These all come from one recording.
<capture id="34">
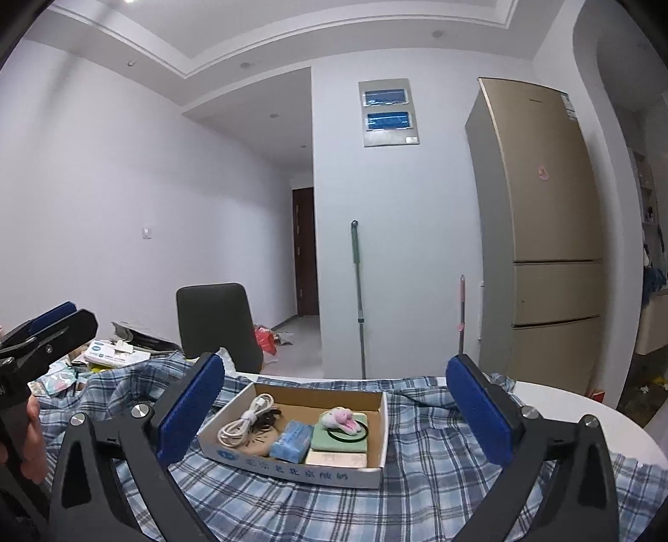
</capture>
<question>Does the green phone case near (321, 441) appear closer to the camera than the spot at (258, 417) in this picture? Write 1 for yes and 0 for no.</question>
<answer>1</answer>
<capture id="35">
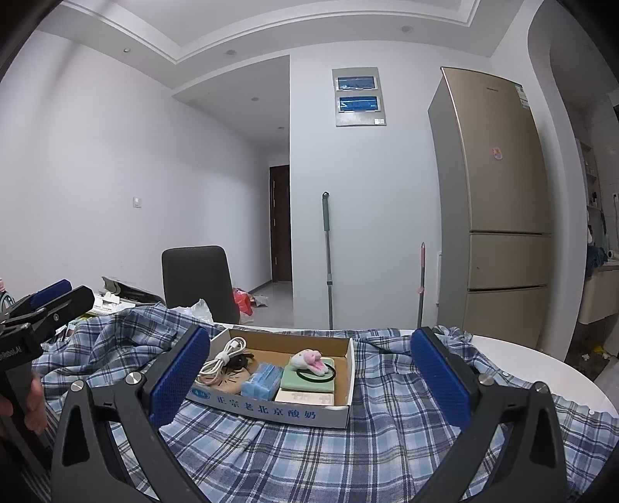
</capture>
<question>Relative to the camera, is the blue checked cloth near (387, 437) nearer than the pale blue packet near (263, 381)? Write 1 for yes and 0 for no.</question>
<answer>1</answer>
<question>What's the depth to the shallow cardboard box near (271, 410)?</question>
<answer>0.234 meters</answer>
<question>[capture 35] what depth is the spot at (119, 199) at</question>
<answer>1.363 meters</answer>
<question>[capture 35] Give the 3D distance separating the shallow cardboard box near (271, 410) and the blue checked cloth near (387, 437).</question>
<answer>0.137 meters</answer>
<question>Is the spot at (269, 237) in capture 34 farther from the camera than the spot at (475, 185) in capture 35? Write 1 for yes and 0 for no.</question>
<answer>1</answer>
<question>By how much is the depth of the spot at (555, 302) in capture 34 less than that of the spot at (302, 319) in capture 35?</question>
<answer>0.779 meters</answer>
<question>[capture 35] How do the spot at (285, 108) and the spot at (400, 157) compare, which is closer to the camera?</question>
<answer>the spot at (400, 157)</answer>
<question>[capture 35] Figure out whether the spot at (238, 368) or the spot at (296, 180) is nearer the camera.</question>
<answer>the spot at (238, 368)</answer>
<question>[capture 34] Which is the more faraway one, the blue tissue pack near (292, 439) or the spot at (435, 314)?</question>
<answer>the spot at (435, 314)</answer>
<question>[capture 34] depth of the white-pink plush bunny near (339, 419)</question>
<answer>0.304 meters</answer>
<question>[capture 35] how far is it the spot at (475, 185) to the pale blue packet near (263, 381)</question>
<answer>1.028 meters</answer>
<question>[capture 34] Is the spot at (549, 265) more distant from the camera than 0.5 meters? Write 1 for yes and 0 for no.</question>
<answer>1</answer>
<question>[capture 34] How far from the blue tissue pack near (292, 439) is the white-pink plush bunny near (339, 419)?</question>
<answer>0.070 meters</answer>
